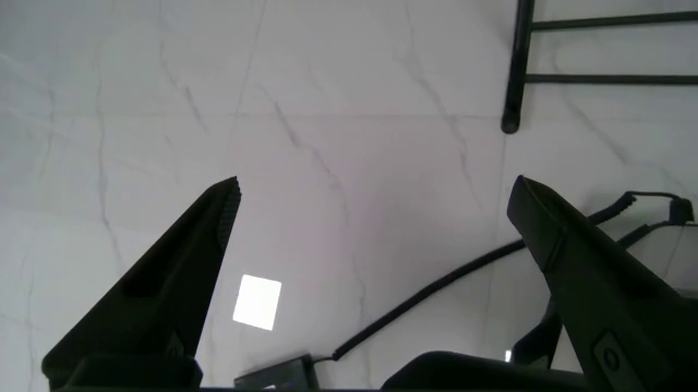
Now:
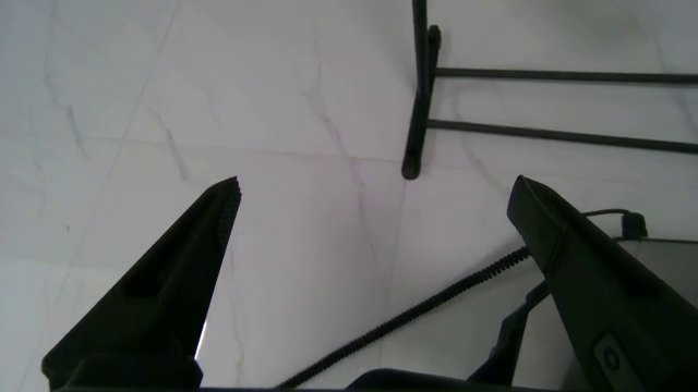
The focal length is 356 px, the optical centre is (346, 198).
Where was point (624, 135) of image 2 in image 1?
out of view
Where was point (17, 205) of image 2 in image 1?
[157, 175]
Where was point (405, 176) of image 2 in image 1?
[504, 131]
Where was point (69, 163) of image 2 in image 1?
[193, 137]
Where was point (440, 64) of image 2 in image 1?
[536, 18]
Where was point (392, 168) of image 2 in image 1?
[491, 123]
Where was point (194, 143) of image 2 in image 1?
[301, 112]
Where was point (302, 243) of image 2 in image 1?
[410, 195]
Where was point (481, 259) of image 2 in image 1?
[584, 204]
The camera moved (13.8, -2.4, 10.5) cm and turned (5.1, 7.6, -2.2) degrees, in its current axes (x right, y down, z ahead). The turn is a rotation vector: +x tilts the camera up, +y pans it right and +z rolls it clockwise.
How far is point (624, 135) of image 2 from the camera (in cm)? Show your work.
Same point in image 1: out of view, so can't triangulate
Estimated depth ≈ 74.0 cm
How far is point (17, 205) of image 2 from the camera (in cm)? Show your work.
Same point in image 1: (157, 175)
Lens distortion: small
With the camera's turn undone = (157, 175) rotated by (-5.1, -7.6, 2.2) degrees = (93, 197)
Disparity in x = 93 - 17 = 76 px
Pixels from centre = 93 - 346 = -253 px
Depth = (focal length * move right - pixels from centre * move ahead) / disparity = (356 * 13.8 - (-253) * 10.5) / 76 = (4912.8 - (-2656.5)) / 76 = 7569.3 / 76 = 99.6 cm
